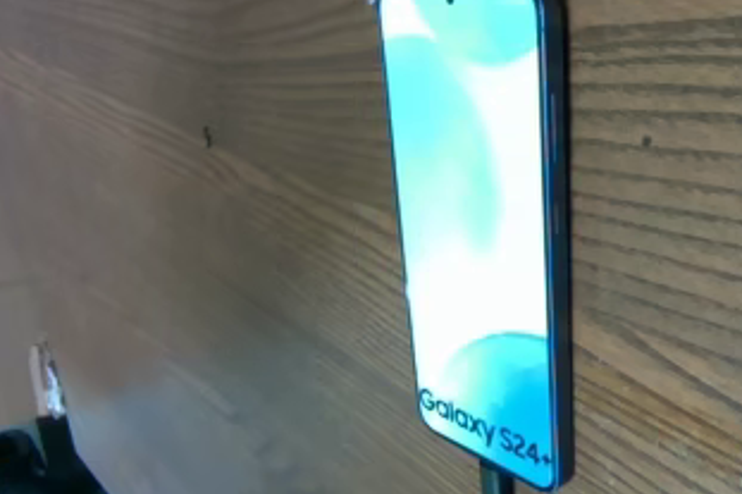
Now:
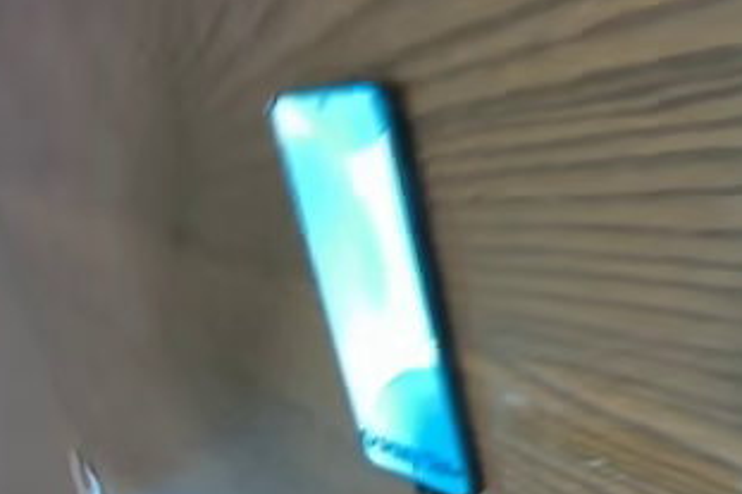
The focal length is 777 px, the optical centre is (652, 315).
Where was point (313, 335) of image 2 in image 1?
[370, 269]
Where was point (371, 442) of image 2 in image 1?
[430, 405]
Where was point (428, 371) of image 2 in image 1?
[534, 339]
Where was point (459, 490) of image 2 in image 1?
[542, 478]
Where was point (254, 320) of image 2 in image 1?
[291, 241]
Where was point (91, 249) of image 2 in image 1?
[91, 130]
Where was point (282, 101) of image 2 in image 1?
out of view
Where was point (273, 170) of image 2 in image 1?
[354, 71]
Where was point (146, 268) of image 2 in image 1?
[159, 161]
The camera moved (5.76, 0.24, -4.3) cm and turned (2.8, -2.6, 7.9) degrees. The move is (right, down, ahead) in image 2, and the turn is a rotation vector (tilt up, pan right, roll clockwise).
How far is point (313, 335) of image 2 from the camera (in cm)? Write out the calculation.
In image 1: (370, 269)
Lens distortion: small
Without the rotation = (370, 269) rotated by (-2.8, 2.6, -7.9) degrees = (408, 343)
Shift in x = 408 - 313 = 95 px
Pixels from centre = 408 - 652 = -244 px
Depth = (focal length · move right - pixels from centre · move ahead) / shift = (777 · 5.76 - (-244) · (-4.3)) / 95 = (4475.52 - 1049.2) / 95 = 3426.32 / 95 = 36.1 cm
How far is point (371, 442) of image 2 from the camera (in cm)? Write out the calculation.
In image 1: (430, 405)
Lens distortion: small
Without the rotation = (430, 405) rotated by (-2.8, 2.6, -7.9) degrees = (483, 470)
Shift in x = 483 - 371 = 112 px
Pixels from centre = 483 - 652 = -169 px
Depth = (focal length · move right - pixels from centre · move ahead) / shift = (777 · 5.76 - (-169) · (-4.3)) / 112 = (4475.52 - 726.7) / 112 = 3748.82 / 112 = 33.5 cm
